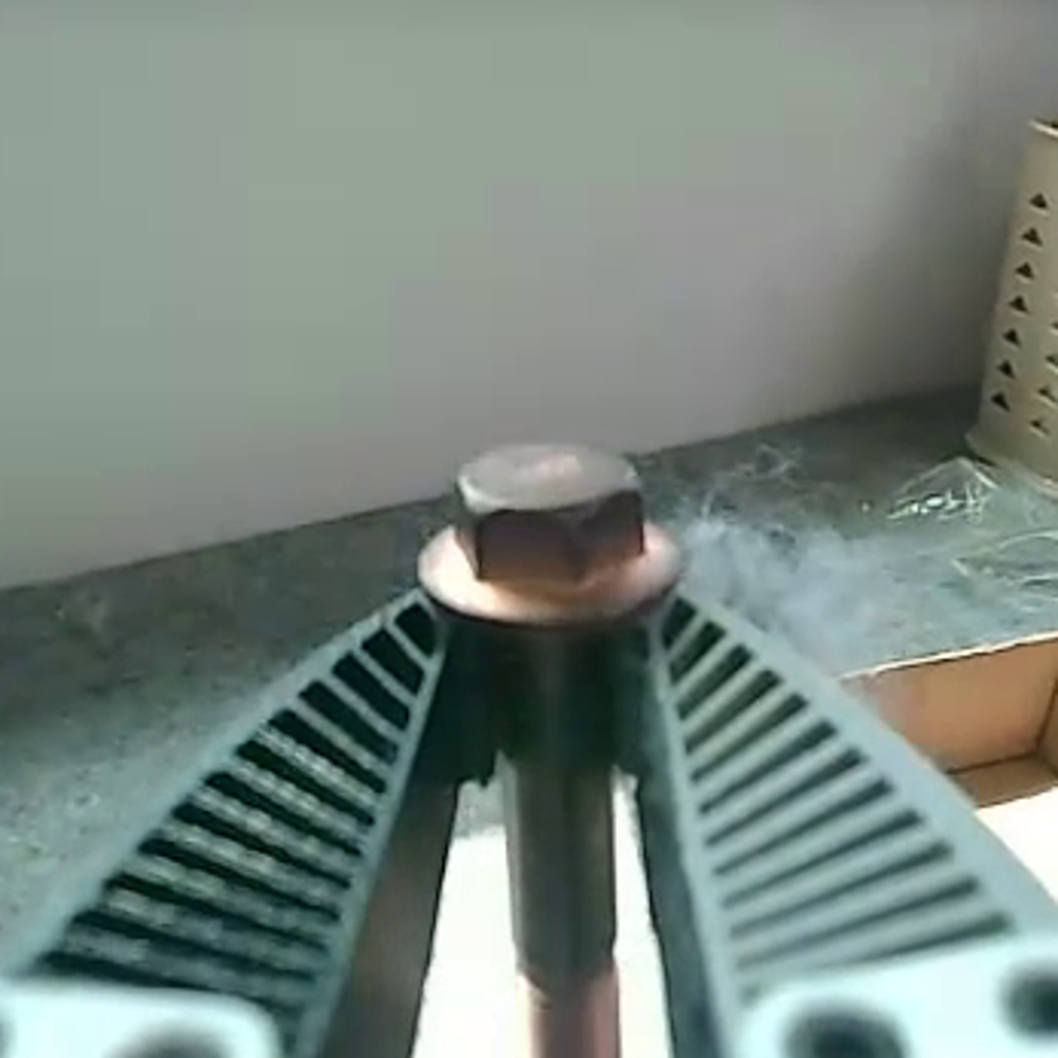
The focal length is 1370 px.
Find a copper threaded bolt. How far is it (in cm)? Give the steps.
Location: (550, 513)
Edges: (458, 516), (644, 516)
Apparent span = 644 - 458 = 186 px
Physical span: about 1.5 cm
Depth = focal length * physical span / apparent span = 1370 * 1.5 / 186 = 11.0 cm
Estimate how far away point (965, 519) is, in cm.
58.2
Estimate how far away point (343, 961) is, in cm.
8.4
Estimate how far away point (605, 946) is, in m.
0.121
